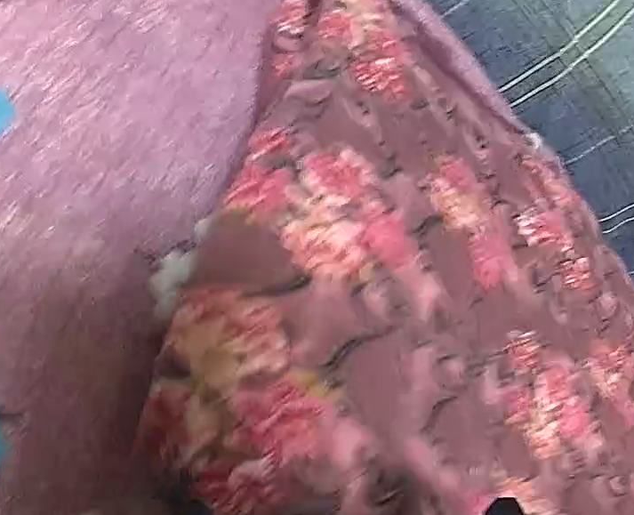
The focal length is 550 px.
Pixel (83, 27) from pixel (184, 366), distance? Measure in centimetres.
13.2 centimetres
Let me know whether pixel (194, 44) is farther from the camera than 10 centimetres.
Yep
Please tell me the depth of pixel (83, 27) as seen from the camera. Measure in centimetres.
17.8 centimetres
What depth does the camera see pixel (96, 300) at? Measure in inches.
5.9 inches
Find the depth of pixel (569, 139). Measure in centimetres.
41.2 centimetres
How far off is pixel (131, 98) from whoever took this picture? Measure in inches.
7.1 inches
